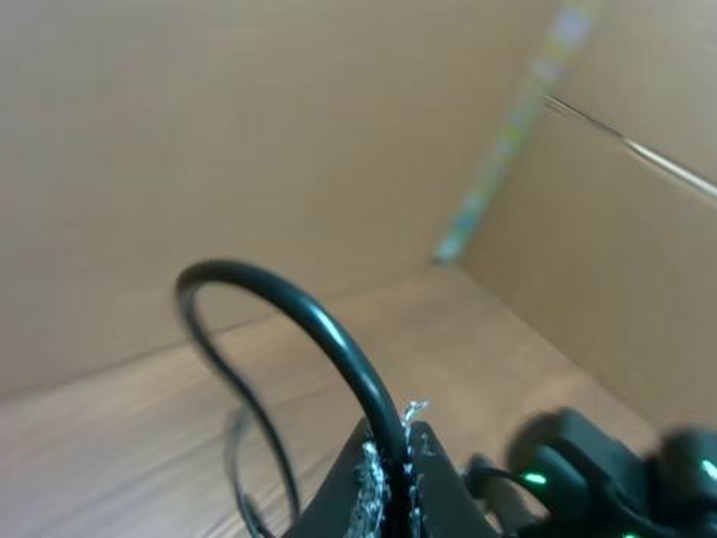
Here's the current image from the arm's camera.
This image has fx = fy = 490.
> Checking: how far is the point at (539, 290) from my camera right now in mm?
1048mm.
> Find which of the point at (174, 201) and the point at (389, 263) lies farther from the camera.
The point at (389, 263).
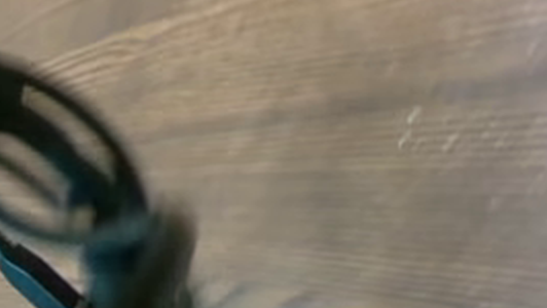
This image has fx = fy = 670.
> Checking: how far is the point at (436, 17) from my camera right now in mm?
284mm.
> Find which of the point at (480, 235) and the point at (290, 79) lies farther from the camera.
The point at (290, 79).
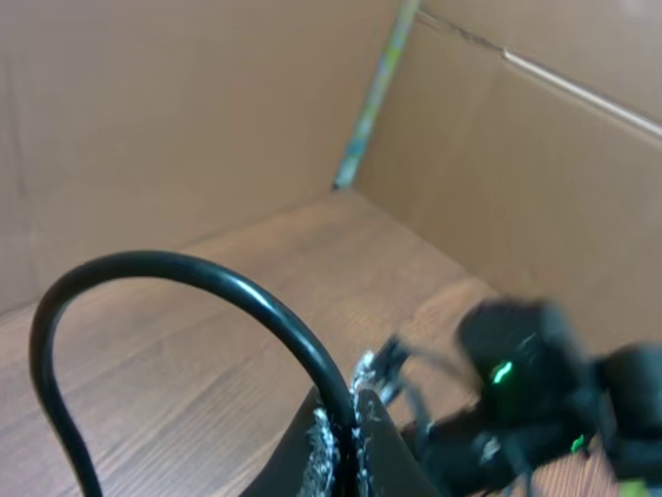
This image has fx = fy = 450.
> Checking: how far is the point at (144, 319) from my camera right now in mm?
685mm.
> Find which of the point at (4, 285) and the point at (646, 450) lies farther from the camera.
The point at (4, 285).
